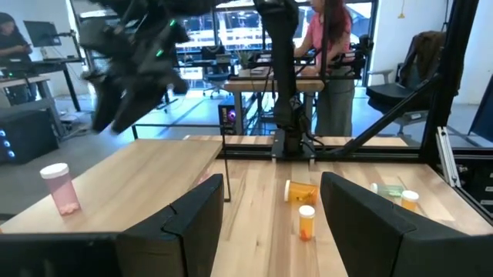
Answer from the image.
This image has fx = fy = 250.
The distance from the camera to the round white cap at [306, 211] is 43.1 cm.
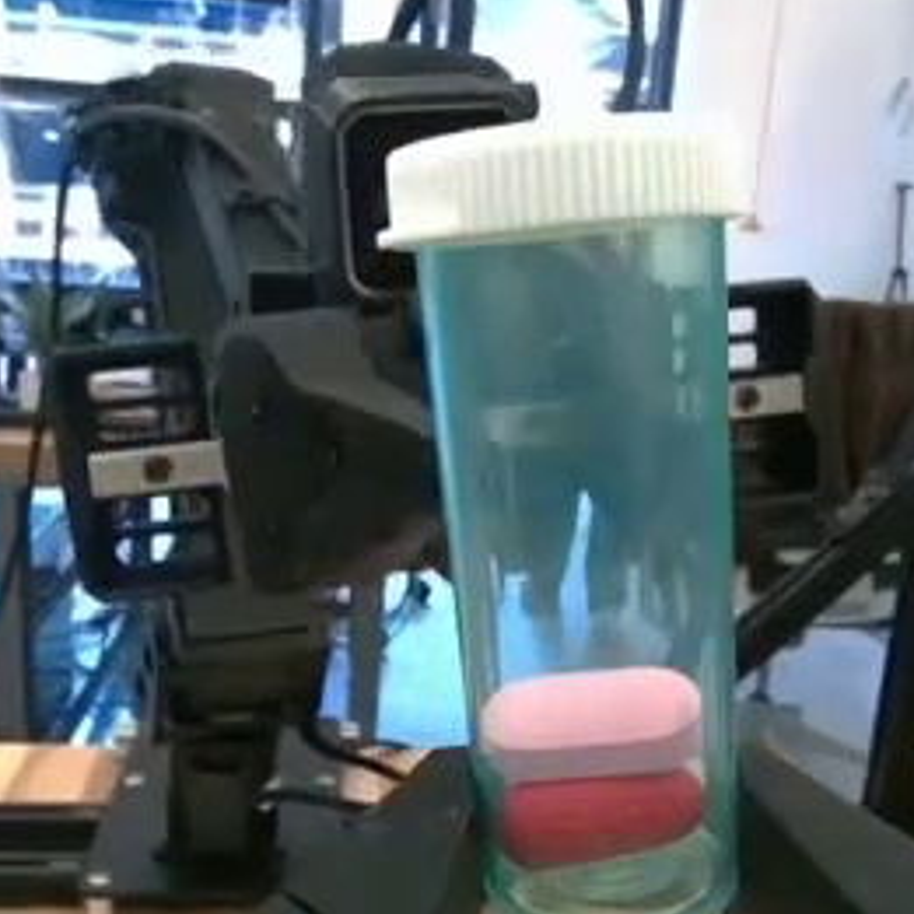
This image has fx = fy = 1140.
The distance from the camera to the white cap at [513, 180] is 8.5 cm.
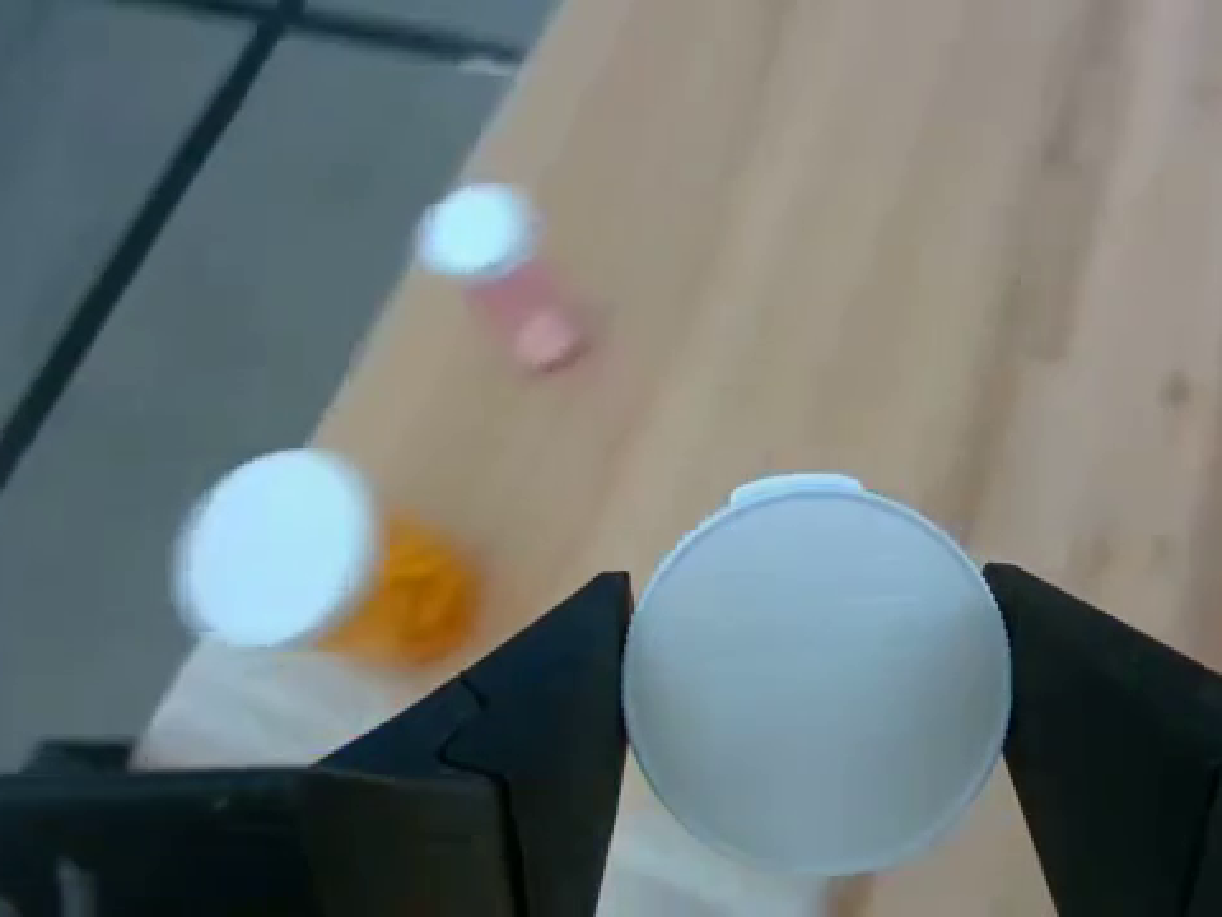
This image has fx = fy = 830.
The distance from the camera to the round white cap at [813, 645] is 9.4 cm.
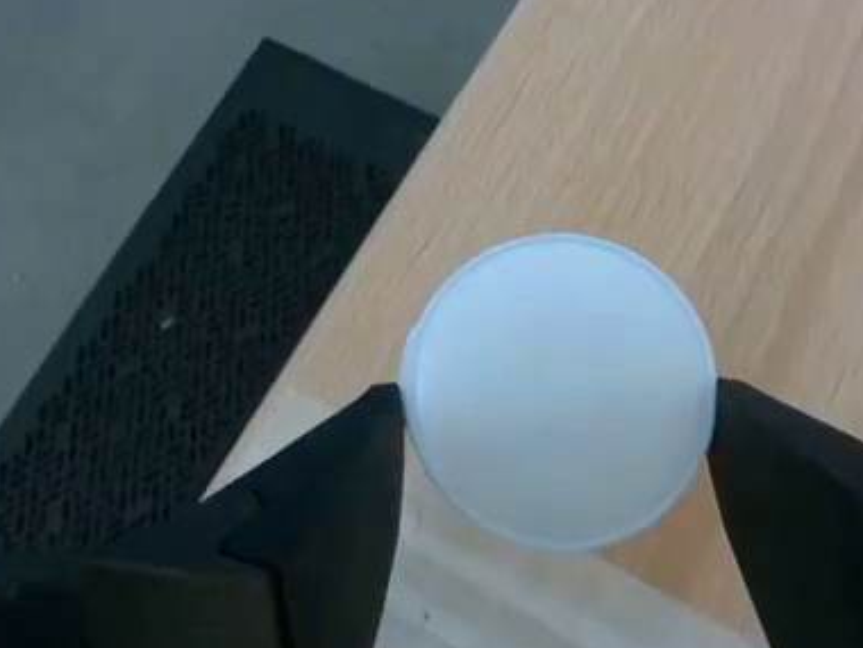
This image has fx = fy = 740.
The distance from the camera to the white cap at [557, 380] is 10.4 cm.
